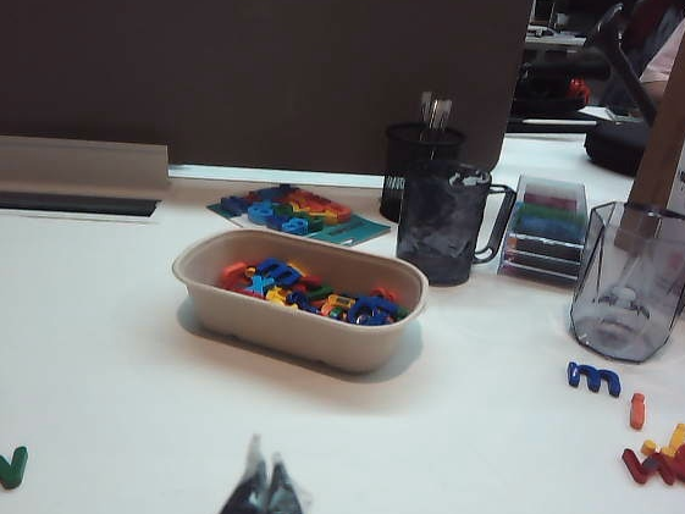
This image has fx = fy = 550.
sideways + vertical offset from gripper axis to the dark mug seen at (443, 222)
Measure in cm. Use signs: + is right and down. 11.1, 14.8
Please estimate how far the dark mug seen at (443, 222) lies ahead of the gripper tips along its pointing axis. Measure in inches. 14.6
